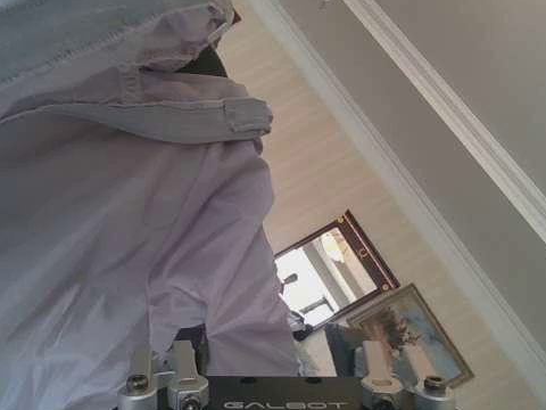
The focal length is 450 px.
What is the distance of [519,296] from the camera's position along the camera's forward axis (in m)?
3.297

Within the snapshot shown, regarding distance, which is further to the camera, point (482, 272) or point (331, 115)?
point (331, 115)

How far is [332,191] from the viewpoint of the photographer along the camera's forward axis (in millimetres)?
3985

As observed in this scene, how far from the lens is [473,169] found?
3051mm

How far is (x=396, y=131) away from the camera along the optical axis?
3.796 metres

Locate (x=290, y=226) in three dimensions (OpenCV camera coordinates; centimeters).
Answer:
(14.9, 18.7, 389.8)

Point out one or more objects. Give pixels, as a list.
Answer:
- shirt (61,254)

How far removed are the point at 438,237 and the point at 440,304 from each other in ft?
1.842

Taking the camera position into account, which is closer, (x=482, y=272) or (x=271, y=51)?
(x=482, y=272)

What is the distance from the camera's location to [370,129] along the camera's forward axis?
416.6 cm

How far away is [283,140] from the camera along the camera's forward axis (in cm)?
421.2

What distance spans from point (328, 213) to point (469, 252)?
1.178 meters

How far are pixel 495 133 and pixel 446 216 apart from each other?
38.02 inches

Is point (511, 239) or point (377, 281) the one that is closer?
point (511, 239)

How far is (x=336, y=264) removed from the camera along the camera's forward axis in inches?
145.52

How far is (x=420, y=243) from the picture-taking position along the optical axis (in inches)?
147.93

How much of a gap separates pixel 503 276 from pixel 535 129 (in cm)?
123.0

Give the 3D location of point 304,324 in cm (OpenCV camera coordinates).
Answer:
(23.0, 88.4, 326.9)
